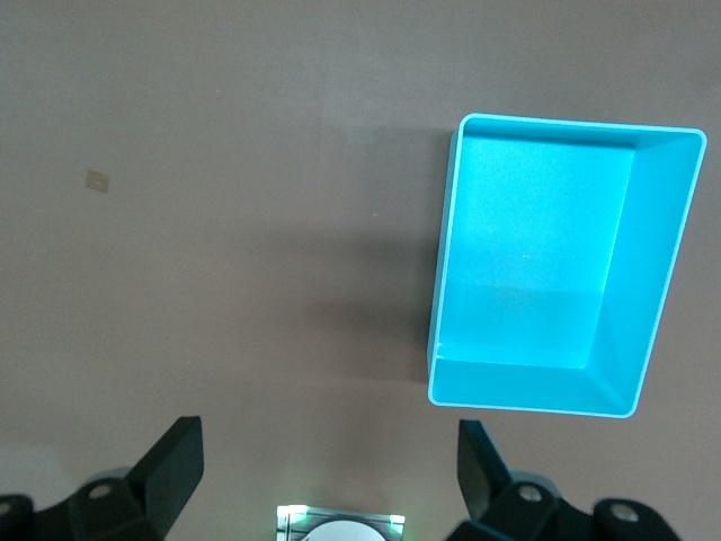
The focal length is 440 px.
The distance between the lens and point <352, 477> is 65.5 cm.
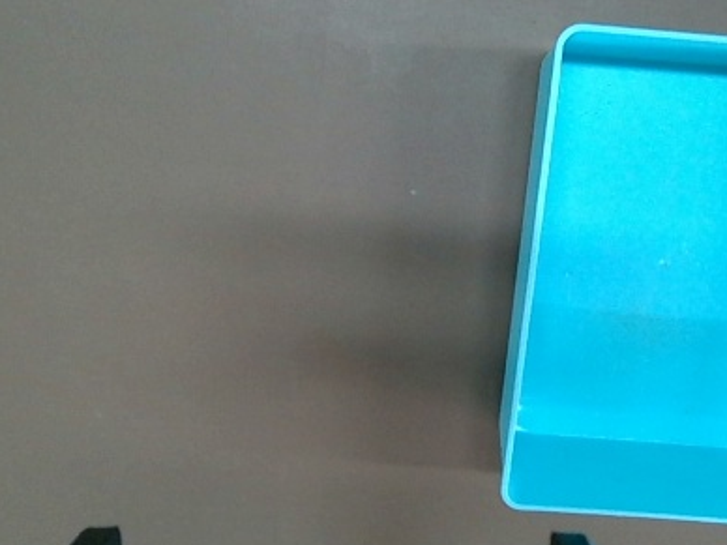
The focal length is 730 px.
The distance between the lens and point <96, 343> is 59.8 cm.
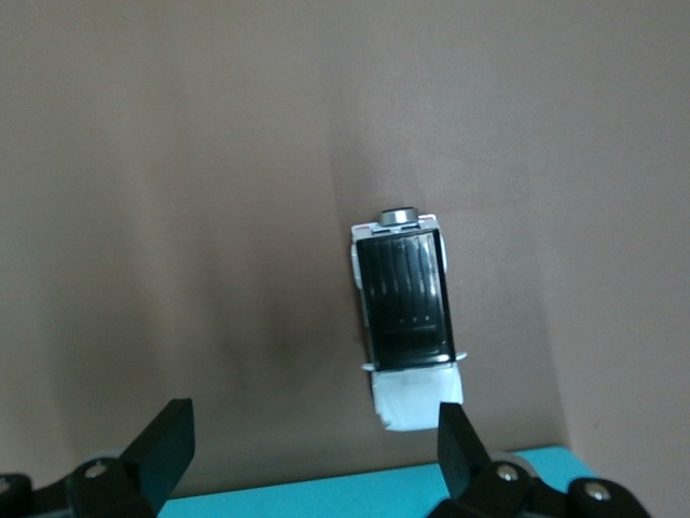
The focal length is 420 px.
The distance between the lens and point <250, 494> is 26.8 cm.
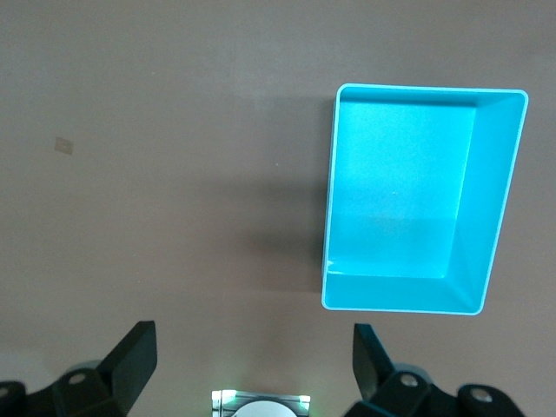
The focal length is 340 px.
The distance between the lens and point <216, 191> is 56.4 cm.
